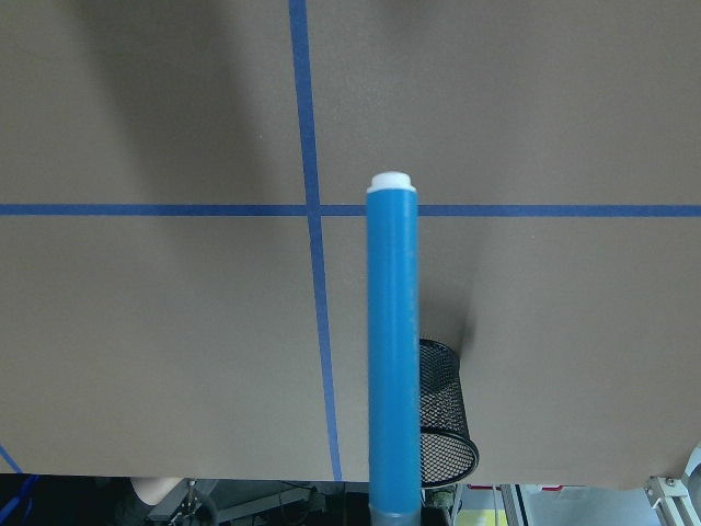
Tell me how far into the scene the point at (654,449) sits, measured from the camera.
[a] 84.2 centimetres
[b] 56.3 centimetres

[b]

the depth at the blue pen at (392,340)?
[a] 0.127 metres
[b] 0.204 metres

[a]

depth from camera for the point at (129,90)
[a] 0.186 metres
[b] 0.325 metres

[b]

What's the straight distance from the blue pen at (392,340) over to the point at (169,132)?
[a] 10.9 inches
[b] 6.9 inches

[a]

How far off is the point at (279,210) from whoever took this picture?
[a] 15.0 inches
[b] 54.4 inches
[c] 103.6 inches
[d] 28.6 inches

[a]

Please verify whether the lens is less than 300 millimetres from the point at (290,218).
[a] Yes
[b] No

[b]

